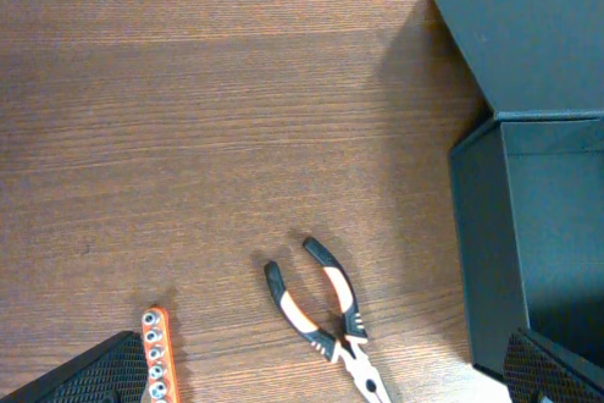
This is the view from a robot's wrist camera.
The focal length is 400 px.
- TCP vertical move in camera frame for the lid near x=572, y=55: Up.
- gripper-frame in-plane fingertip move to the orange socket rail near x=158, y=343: Left 12.6 cm, then down 14.6 cm.
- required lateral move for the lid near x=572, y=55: Right.
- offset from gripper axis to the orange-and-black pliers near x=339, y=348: Right 0.9 cm, then down 15.4 cm.
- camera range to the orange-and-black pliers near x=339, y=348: 30.1 cm.
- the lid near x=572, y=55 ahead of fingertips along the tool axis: 26.6 cm.
